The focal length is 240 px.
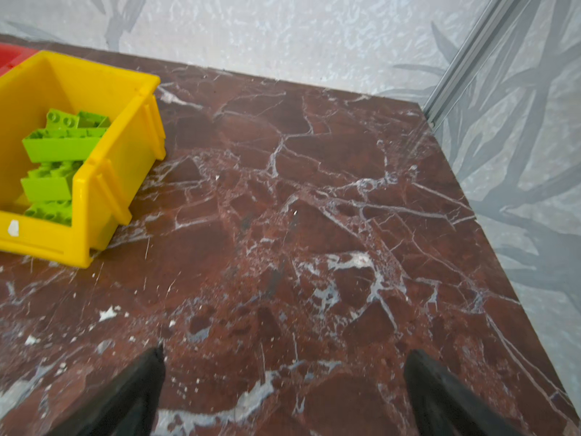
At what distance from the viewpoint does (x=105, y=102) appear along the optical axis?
26.5cm

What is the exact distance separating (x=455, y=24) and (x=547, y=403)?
48.4cm

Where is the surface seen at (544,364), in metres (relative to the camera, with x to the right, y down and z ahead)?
(0.239, 0.129, 0.240)

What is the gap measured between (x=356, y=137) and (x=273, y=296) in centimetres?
27.1

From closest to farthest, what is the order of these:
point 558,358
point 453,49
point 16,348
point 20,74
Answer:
point 16,348 → point 20,74 → point 558,358 → point 453,49

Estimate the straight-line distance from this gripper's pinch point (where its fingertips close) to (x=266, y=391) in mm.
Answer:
119

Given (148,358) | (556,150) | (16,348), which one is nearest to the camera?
(148,358)

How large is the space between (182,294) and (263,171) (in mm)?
166

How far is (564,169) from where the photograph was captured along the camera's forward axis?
302 millimetres

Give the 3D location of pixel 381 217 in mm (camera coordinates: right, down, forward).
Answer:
(111, 0, 305)

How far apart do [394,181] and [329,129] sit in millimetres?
125

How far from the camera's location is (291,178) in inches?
12.37

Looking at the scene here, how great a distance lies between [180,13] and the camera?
390 mm

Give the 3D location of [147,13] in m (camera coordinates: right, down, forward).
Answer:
(-0.229, -0.308, 0.388)

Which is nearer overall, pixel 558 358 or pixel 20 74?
pixel 20 74

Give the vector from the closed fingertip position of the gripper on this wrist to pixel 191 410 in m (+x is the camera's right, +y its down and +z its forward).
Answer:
(-0.066, 0.077, 0.078)

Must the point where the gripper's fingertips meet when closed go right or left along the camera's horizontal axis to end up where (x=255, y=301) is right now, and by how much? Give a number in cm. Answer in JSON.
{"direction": "left", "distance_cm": 2.7}

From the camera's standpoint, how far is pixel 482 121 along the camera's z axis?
16.21 inches

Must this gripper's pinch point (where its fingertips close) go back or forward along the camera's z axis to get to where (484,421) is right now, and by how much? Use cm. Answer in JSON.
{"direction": "back", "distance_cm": 3.3}

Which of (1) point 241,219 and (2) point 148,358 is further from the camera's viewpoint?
(1) point 241,219

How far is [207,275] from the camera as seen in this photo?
0.226 metres

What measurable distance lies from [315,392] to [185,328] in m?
0.115

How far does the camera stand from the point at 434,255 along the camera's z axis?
0.947 feet

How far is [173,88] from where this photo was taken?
14.77 inches

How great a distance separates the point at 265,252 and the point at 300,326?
7.4 centimetres

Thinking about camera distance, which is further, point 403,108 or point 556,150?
point 403,108

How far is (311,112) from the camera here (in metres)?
0.402
